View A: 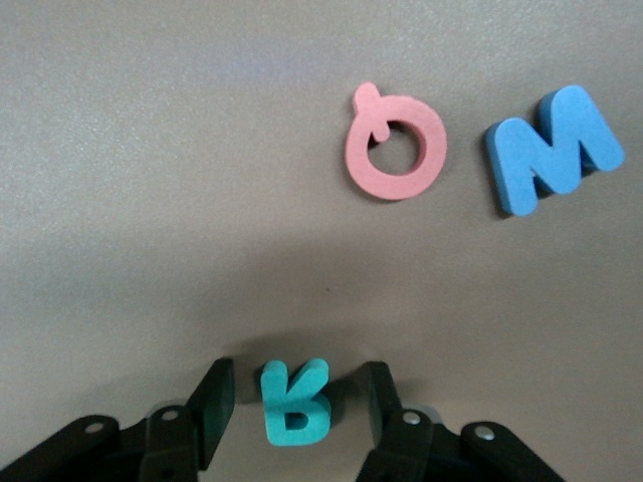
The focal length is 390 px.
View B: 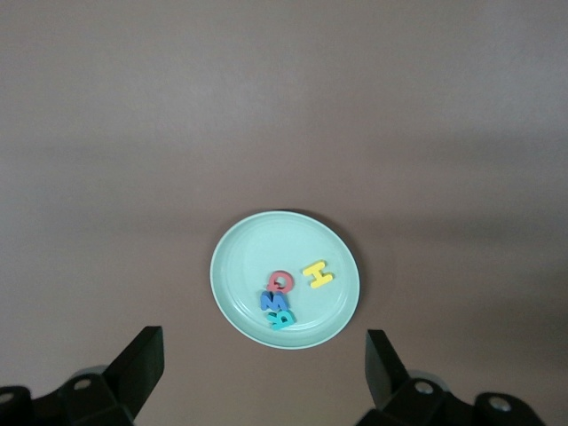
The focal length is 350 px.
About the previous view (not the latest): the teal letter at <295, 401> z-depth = 144 millimeters
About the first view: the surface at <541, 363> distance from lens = 149 millimeters
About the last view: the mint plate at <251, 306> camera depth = 494 millimeters
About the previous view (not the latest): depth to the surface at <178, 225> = 138 millimeters
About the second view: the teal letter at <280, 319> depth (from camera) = 484 millimeters
